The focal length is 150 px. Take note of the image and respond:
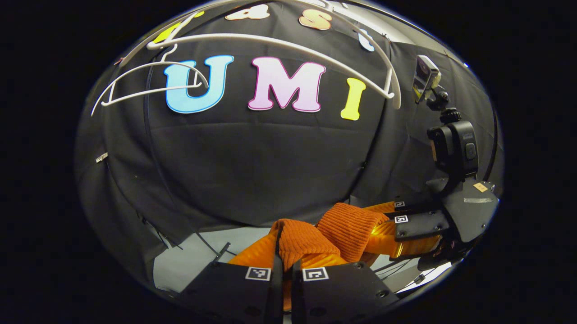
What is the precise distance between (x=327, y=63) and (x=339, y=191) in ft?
3.618

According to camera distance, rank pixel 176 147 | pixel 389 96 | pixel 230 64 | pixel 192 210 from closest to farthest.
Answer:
pixel 389 96, pixel 230 64, pixel 176 147, pixel 192 210

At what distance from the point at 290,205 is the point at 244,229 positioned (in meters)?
0.501

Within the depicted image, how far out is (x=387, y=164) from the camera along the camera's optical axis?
2.940ft

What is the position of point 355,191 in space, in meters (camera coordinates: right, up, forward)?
(0.599, -0.274, 1.154)

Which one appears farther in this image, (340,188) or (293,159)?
(340,188)

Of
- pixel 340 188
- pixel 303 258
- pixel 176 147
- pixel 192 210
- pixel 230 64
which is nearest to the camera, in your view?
pixel 303 258

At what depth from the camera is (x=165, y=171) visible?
22.66 inches

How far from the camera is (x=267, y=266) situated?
0.251ft

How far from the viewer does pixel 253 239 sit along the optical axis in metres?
1.006

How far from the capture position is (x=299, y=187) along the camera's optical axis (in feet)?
3.021

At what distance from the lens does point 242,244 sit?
948 millimetres

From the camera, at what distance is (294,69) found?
54.1cm

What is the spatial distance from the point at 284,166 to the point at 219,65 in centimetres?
68.1

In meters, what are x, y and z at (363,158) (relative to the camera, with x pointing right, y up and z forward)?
(0.563, 0.052, 0.979)

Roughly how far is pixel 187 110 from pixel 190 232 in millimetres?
1114

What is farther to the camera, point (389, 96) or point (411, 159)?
point (411, 159)

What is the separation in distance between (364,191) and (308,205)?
1.669 feet

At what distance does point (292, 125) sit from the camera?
0.683 metres

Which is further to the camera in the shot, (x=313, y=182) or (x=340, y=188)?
(x=340, y=188)

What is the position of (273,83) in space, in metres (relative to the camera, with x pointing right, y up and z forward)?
(-0.064, 0.414, 0.553)

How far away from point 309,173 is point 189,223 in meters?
1.058

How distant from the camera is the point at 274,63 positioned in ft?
1.634
